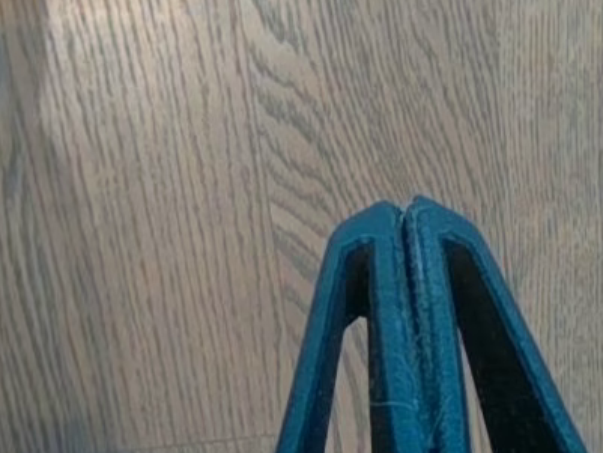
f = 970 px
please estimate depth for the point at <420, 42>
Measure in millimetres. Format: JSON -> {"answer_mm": 493}
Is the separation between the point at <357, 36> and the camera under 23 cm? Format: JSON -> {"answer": false}
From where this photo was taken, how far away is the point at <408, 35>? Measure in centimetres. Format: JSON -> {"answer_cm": 49.2}
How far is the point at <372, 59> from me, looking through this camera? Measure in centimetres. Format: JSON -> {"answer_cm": 49.6}
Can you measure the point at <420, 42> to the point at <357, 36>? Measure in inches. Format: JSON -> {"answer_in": 1.3}
